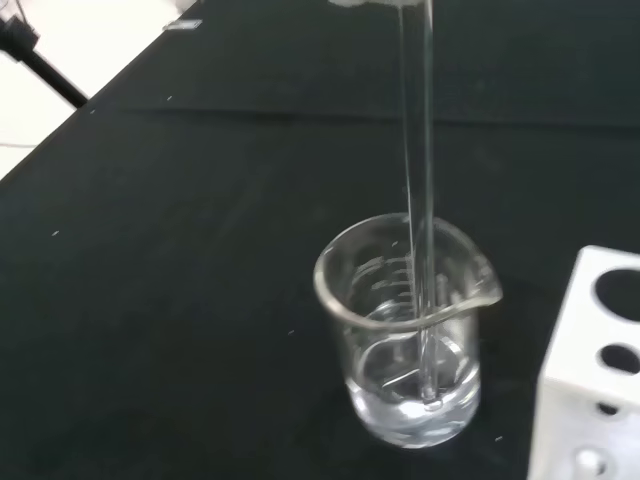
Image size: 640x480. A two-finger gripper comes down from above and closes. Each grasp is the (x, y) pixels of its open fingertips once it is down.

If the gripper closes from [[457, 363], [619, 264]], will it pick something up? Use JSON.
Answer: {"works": false, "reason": "finger_hits_object"}

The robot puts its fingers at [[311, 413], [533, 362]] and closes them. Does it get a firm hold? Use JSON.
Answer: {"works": false, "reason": "slips"}

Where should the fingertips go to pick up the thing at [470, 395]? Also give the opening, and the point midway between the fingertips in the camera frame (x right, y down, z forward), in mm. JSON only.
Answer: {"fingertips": [[309, 323], [512, 299]], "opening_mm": 90, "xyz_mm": [38, 32, 273]}

